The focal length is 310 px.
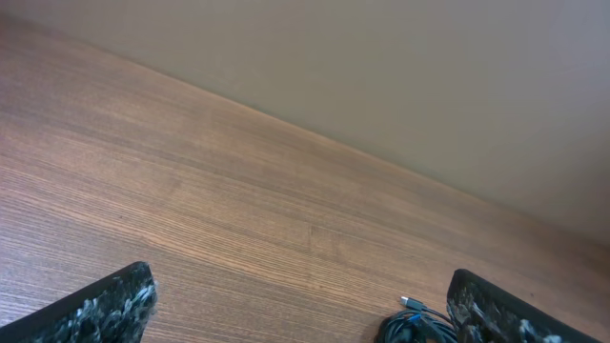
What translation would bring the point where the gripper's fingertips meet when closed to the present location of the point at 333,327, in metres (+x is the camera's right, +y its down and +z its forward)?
(0.026, 0.107, 0.185)

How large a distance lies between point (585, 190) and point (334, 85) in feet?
2.072

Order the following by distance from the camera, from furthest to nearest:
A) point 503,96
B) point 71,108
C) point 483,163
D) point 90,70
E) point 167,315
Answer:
point 483,163 > point 503,96 > point 90,70 > point 71,108 > point 167,315

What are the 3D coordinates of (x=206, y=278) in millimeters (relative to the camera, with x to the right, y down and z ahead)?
(-87, 93, 270)

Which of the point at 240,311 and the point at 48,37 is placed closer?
the point at 240,311

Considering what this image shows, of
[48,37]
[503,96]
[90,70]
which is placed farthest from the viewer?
[503,96]

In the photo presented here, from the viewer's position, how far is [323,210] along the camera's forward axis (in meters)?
0.422

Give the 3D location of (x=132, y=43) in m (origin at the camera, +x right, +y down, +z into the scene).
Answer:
(-0.313, -0.234, 0.555)

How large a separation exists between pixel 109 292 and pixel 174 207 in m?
0.263

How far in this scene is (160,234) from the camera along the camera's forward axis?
288mm

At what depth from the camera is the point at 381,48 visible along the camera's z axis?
0.552 m

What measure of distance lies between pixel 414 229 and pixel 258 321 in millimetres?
304

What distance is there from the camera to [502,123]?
0.621 metres

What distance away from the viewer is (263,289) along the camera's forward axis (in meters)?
0.283

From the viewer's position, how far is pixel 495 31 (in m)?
0.534

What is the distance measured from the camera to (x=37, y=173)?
28.6 cm

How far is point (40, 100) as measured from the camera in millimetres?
372

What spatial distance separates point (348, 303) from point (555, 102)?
59.2 cm

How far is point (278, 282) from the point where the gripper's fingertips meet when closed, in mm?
216

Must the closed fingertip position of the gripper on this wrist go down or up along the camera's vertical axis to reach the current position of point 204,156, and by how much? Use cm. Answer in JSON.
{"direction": "up", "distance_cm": 5.5}

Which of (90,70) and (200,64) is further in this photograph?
(200,64)

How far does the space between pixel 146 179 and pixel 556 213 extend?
2.886 feet

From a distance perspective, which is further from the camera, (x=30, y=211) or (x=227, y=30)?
(x=227, y=30)

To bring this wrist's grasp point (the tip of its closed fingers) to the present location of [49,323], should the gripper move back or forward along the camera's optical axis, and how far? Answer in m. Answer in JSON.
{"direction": "back", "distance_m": 0.037}

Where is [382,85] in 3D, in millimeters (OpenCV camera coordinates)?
(147, -166, 587)

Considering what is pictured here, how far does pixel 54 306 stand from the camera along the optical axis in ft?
0.211

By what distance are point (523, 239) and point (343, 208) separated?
0.424m
